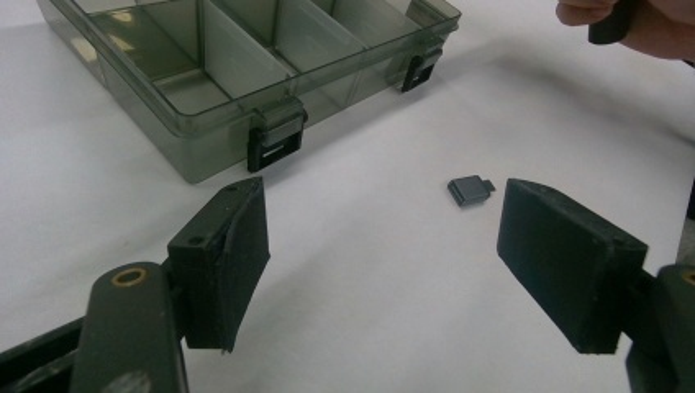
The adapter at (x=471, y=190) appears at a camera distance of 19 cm.
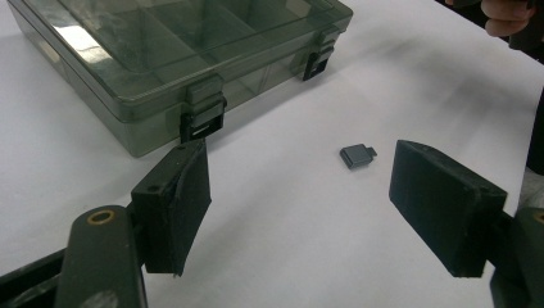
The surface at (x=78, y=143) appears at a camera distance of 15 cm.
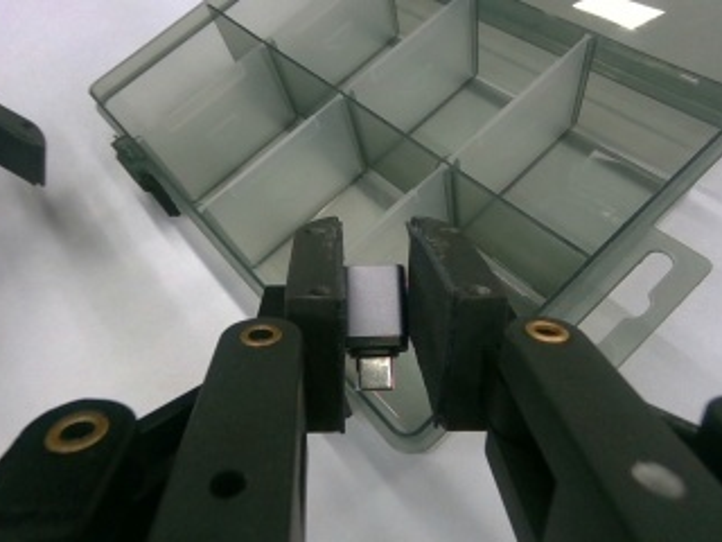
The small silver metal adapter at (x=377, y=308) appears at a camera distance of 9 cm.
